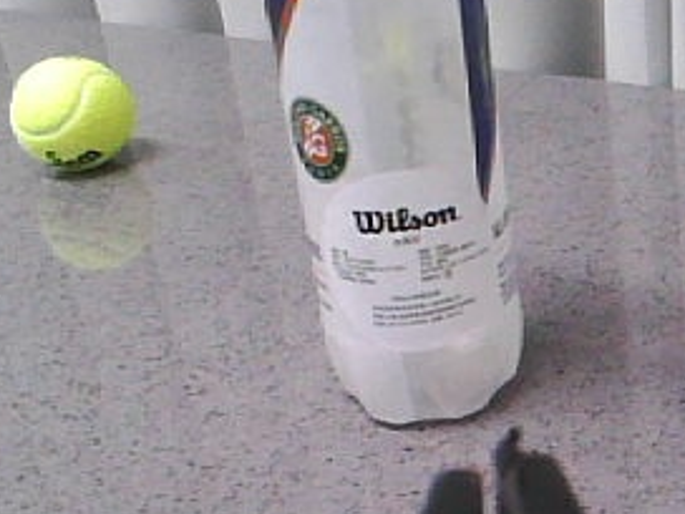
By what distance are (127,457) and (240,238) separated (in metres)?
0.187

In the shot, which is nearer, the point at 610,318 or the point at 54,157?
the point at 610,318

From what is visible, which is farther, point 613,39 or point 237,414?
point 613,39

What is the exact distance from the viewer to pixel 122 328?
0.567 metres

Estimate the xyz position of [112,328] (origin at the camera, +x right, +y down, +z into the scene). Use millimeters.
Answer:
(-101, 32, 568)

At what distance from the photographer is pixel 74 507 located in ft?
1.475

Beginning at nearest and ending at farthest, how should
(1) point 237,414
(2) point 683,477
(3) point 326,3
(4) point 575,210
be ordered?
1. (3) point 326,3
2. (2) point 683,477
3. (1) point 237,414
4. (4) point 575,210

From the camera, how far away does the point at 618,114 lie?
28.60 inches

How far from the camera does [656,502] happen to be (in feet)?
1.313

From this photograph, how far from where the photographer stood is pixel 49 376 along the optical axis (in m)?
0.538

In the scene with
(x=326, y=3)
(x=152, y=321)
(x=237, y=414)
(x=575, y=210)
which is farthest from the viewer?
(x=575, y=210)

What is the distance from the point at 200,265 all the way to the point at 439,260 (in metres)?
0.216

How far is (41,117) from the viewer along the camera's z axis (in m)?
0.723

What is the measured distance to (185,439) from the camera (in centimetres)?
47.8

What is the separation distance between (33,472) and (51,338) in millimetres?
105

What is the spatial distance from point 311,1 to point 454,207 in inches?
3.36

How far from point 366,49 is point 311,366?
0.168 m

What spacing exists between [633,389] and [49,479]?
217 mm

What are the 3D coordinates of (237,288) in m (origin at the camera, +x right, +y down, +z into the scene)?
(-0.048, 0.014, 0.586)

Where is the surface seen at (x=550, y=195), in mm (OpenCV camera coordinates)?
(107, -32, 634)

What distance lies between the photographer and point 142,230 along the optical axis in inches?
26.10

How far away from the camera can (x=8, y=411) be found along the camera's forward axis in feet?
1.698

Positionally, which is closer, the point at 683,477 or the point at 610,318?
the point at 683,477
